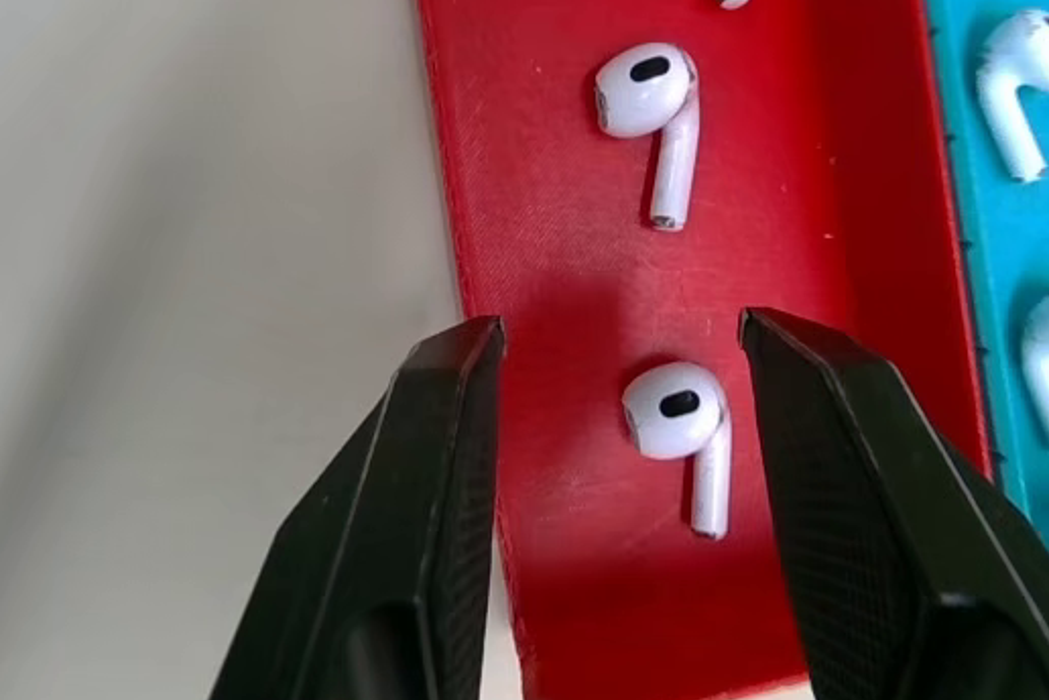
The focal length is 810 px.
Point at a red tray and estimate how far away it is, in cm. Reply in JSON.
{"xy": [822, 218], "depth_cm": 17.5}
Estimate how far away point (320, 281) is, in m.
0.157
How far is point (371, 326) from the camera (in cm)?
15.9
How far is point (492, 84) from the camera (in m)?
0.161
